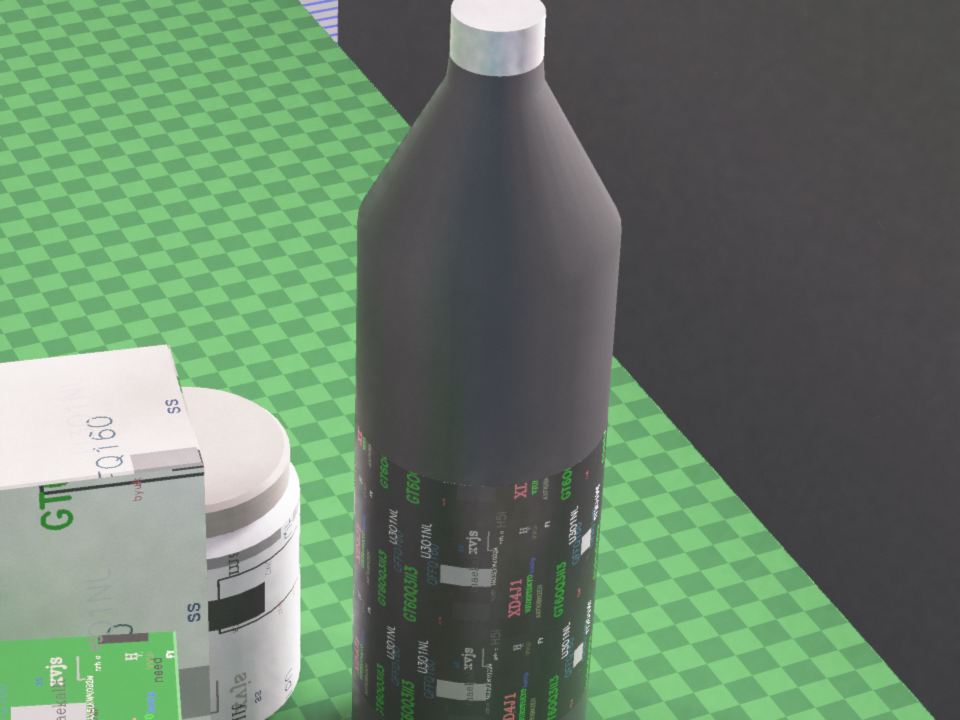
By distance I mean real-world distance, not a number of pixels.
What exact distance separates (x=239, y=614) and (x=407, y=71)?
90.9 cm

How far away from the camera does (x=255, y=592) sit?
3.403 ft

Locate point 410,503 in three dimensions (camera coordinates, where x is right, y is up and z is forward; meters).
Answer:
(-0.024, -0.049, 0.966)

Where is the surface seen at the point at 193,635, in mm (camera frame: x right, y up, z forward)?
(-93, -89, 919)

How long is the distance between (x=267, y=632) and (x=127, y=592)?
15.7 centimetres

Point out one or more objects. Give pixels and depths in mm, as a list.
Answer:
- bottle (482, 394): 932 mm

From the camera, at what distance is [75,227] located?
1372 millimetres

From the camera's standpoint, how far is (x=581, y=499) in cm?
97.8

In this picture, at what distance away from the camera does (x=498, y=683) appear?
1003 millimetres

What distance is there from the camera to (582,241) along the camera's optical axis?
0.920 metres

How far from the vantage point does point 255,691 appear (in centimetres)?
106.4

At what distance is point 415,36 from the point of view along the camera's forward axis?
6.146ft

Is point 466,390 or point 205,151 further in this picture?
point 205,151

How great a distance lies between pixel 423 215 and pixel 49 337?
0.421 metres

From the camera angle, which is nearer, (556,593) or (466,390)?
(466,390)

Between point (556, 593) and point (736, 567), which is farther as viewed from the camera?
point (736, 567)

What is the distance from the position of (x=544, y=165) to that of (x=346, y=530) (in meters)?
0.313

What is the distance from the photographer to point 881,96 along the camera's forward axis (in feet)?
4.441
